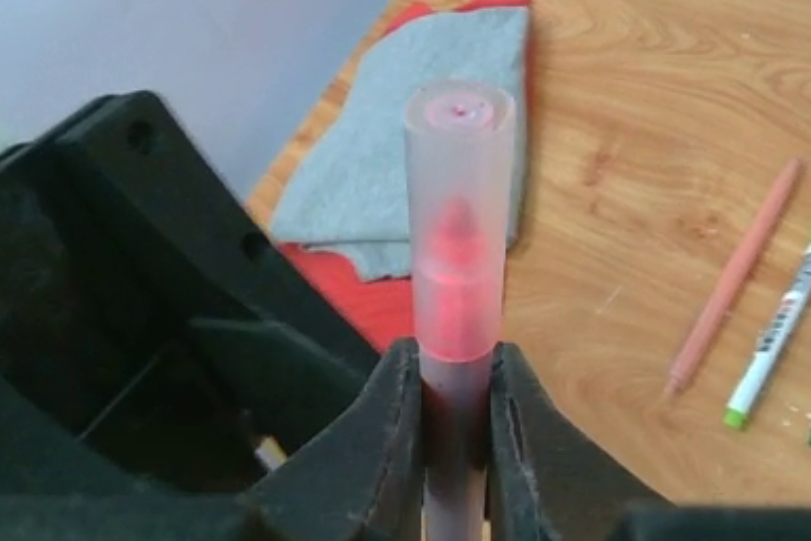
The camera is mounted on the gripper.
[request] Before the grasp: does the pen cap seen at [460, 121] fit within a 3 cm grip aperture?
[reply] yes
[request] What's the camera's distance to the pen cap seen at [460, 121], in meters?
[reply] 0.092 m or so.
